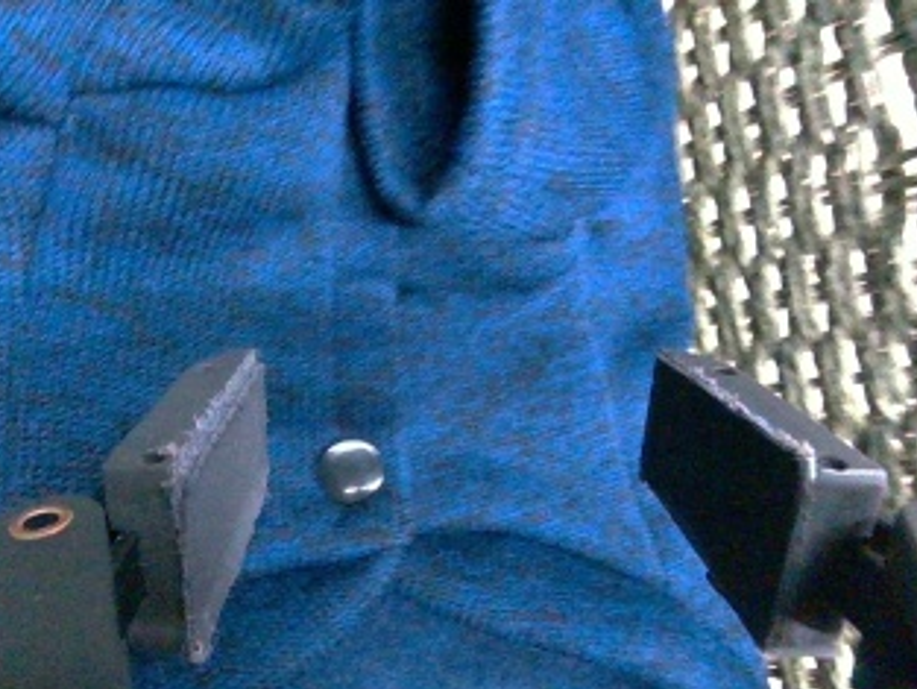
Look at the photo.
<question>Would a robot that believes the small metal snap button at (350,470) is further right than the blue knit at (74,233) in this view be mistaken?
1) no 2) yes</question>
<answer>1</answer>
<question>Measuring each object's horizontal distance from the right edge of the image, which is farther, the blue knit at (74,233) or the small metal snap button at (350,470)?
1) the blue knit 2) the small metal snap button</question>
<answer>1</answer>
